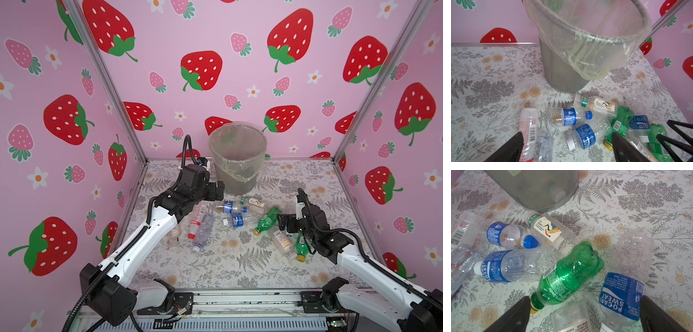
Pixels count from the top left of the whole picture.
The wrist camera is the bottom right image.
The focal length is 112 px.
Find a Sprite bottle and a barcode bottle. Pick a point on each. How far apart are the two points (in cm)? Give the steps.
Sprite bottle: pixel (565, 278), depth ≈ 18.0 cm
Barcode bottle: pixel (572, 325), depth ≈ 15.7 cm
Offset across the image ≈ 5.5 cm
Depth offset = 18.0 - 15.7 = 2.3 cm
Straight-line distance = √(offset across the image² + depth offset²) = √(5.5² + 2.3²) = 6.0 cm
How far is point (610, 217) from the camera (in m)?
0.284
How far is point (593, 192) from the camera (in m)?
0.333
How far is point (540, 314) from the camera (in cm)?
22.1
